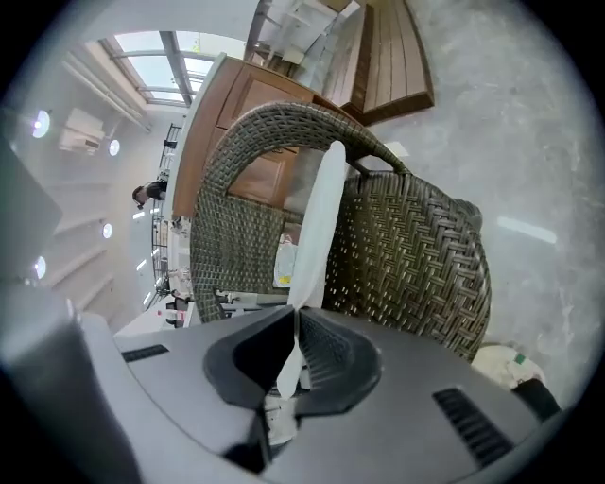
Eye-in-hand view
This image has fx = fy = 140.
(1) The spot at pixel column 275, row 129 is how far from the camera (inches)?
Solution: The estimated depth of the spot at pixel column 275, row 129 from the camera is 7.4 in.
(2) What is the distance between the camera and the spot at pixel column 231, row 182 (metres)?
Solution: Relative to the camera, the spot at pixel column 231, row 182 sits at a depth of 0.315 m.
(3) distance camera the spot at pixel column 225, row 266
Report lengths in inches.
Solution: Along the camera's viewing axis, the spot at pixel column 225, row 266 is 14.9 in out.
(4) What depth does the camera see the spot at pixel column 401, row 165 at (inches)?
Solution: The spot at pixel column 401, row 165 is at a depth of 5.7 in.
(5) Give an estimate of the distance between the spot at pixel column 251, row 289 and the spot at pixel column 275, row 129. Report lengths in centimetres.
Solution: The real-world distance between the spot at pixel column 251, row 289 and the spot at pixel column 275, row 129 is approximately 40.0 cm.
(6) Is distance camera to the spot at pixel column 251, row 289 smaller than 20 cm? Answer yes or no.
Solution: No.
